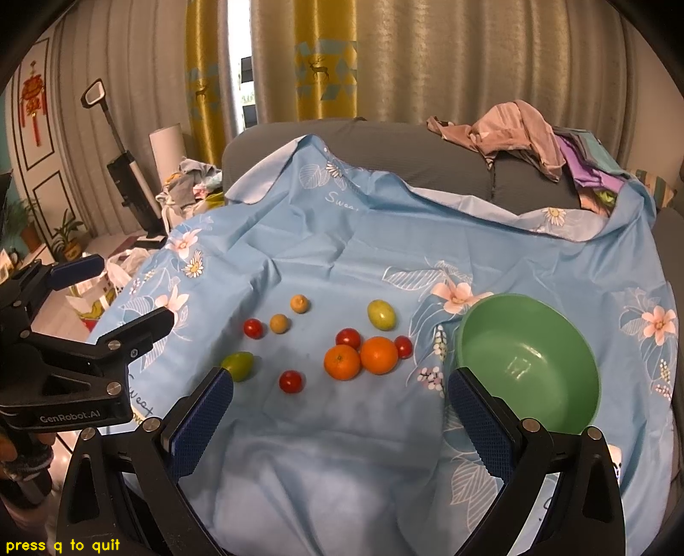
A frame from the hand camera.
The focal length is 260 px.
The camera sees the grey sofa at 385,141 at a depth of 580 mm.
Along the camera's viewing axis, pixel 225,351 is 318 mm out.
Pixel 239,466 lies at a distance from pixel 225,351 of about 154 mm.
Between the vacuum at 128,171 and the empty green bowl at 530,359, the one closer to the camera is the empty green bowl.
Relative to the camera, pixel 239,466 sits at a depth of 212 mm.
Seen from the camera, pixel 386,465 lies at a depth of 203 mm.
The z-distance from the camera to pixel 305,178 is 613 mm.
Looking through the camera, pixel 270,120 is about 877 mm away.
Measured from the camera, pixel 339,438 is 230 mm away.
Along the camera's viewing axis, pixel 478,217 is 555 mm out.
